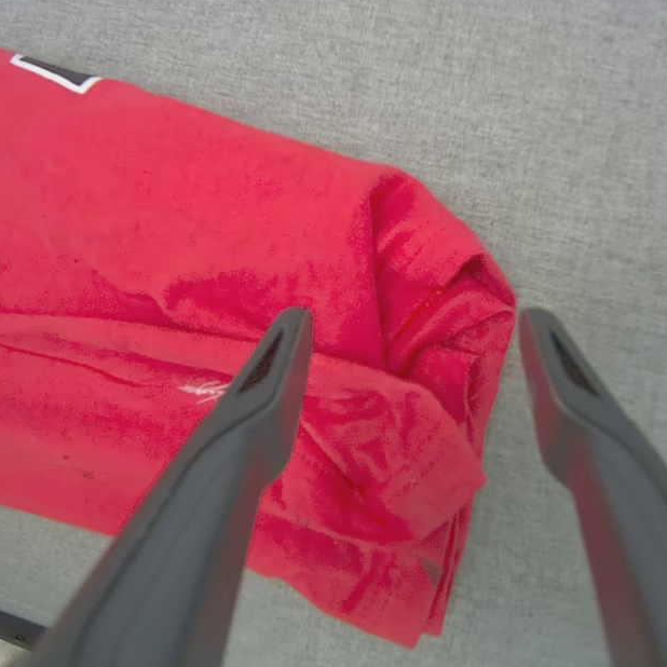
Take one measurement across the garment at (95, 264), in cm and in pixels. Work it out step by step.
True span ≈ 14.1 cm
Endpoints: (19, 508), (149, 94)
Span in the image = √((149 - 19)² + (508 - 94)²) = 434 px
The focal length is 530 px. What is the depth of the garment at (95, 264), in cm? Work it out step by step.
Distance = focal length · true span / span in the image = 530 · 14.1 / 434 = 17.2 cm
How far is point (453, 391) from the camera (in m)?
0.15
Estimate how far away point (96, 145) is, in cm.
16.2
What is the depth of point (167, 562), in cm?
6.1
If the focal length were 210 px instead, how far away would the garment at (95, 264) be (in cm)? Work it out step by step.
Distance = focal length · true span / span in the image = 210 · 14.1 / 434 = 6.8 cm
